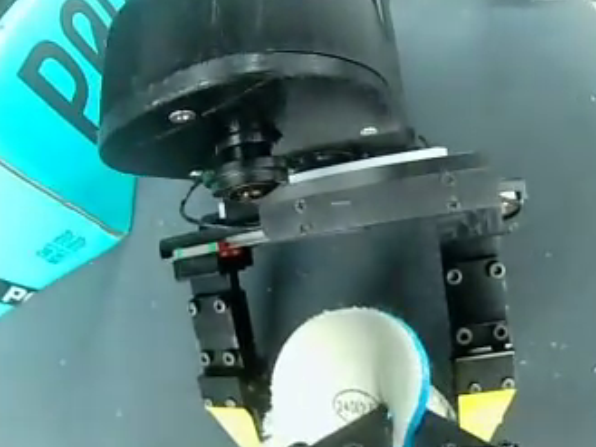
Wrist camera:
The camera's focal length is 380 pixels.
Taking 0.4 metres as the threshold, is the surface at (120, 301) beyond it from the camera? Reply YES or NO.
NO
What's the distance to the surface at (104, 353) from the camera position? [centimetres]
around 22.5 centimetres
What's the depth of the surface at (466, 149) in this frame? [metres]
around 0.186 metres
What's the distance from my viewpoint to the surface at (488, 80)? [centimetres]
around 20.1 centimetres
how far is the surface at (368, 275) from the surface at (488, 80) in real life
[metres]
around 0.140 metres
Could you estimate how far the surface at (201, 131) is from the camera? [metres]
around 0.073 metres
